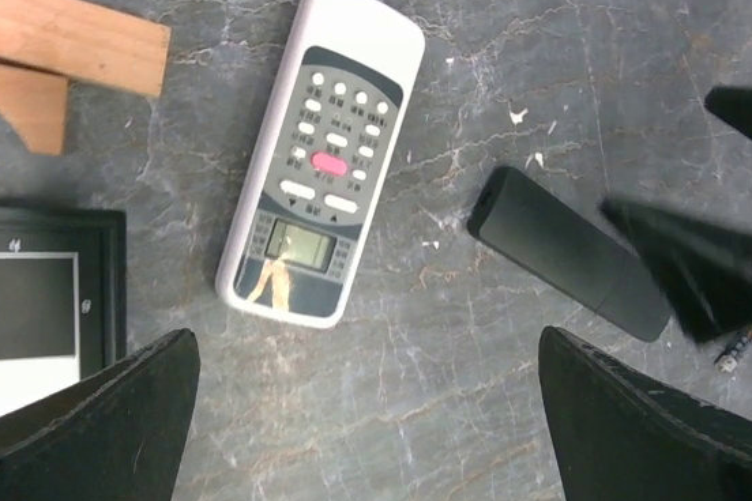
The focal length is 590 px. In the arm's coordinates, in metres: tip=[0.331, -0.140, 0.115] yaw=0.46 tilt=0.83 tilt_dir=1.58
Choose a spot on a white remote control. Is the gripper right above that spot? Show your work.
White remote control: pixel (338, 102)
Going straight down, the gripper lands at: (268, 284)
Error right in the image ≈ 0.030 m
Error up in the image ≈ 0.070 m
Image right, in the arm's axes = (cos(yaw), sin(yaw)) = (cos(0.46), sin(0.46)) = (0.896, 0.444)
Image up, in the arm's axes = (-sin(yaw), cos(yaw)) = (-0.444, 0.896)
Move = error right × image right + error up × image up = 0.030 × (0.896, 0.444) + 0.070 × (-0.444, 0.896) = (-0.004, 0.076) m
New position = tip + move = (0.331, -0.140) + (-0.004, 0.076) = (0.327, -0.064) m
Length of the move = √((-0.004)² + 0.076²) = 0.076 m
Lined up (within 0.02 m)? 0.076 ≥ 0.02, so no
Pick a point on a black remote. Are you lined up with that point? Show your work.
Black remote: pixel (523, 222)
Going straight down, the gripper lands at: (268, 284)
Error right in the image ≈ 0.131 m
Error up in the image ≈ 0.018 m
Image right, in the arm's axes = (cos(yaw), sin(yaw)) = (cos(0.46), sin(0.46)) = (0.896, 0.444)
Image up, in the arm's axes = (-sin(yaw), cos(yaw)) = (-0.444, 0.896)
Move = error right × image right + error up × image up = 0.131 × (0.896, 0.444) + 0.018 × (-0.444, 0.896) = (0.109, 0.074) m
New position = tip + move = (0.331, -0.140) + (0.109, 0.074) = (0.440, -0.066) m
Length of the move = √(0.109² + 0.074²) = 0.132 m
Lined up (within 0.02 m)? 0.132 ≥ 0.02, so no
